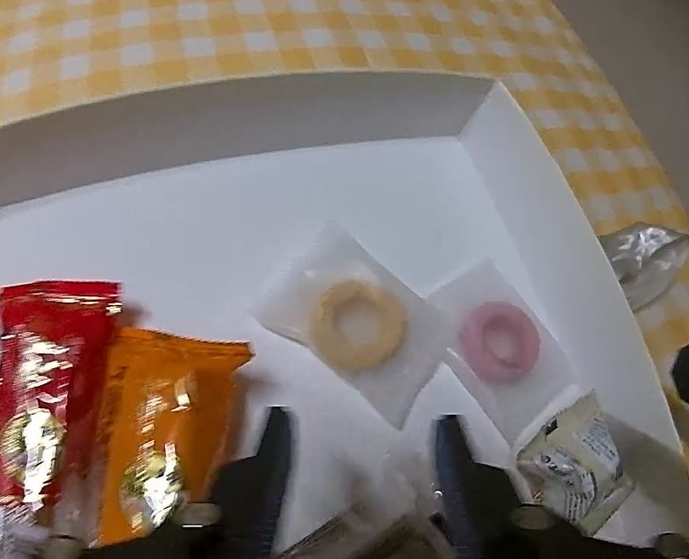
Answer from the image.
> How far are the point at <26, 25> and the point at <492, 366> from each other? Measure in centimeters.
32.9
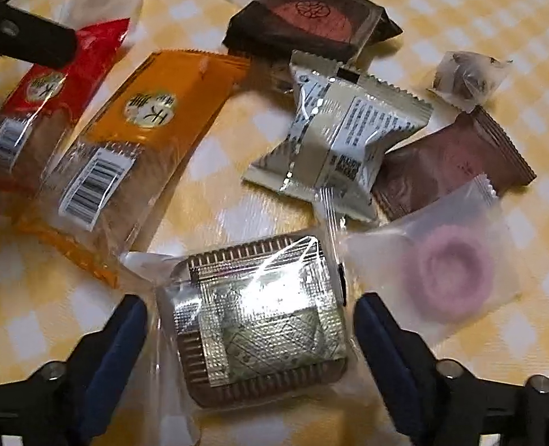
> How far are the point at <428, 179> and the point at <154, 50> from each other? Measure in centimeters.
16.4
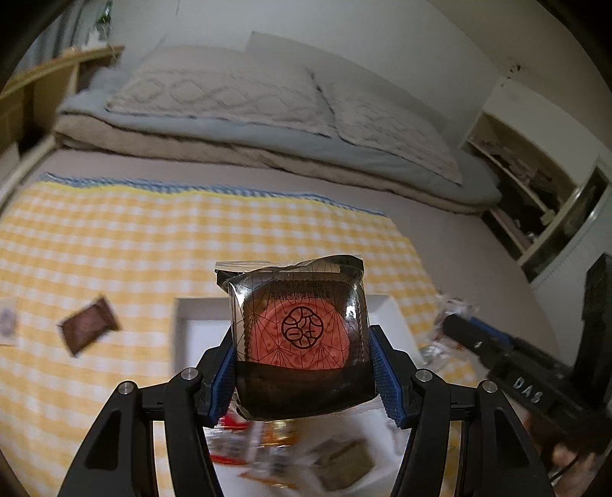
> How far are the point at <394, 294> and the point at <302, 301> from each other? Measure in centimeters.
35.5
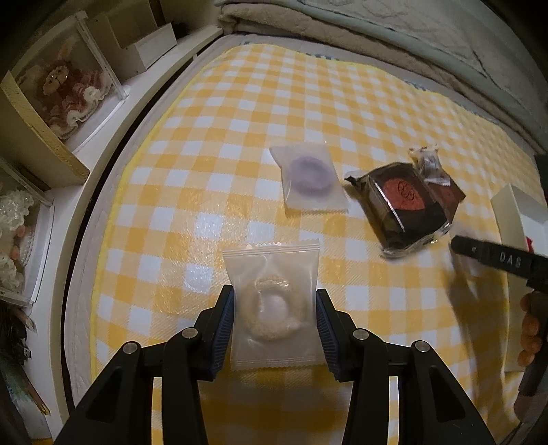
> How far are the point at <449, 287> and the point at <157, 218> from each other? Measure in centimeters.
25.6
